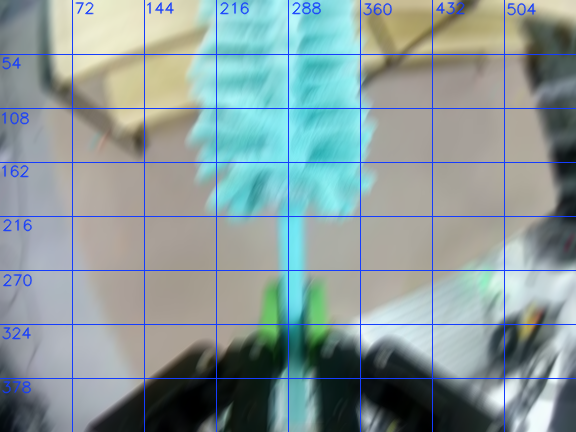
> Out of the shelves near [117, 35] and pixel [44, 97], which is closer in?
shelves near [117, 35]
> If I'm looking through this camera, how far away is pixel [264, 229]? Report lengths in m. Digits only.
0.576
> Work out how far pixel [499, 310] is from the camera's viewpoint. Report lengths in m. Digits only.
0.849
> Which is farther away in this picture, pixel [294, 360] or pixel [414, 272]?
pixel [414, 272]
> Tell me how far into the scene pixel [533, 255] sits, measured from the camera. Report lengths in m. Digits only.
1.832
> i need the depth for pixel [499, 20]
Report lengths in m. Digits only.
0.485
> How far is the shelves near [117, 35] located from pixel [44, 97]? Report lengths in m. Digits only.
1.404
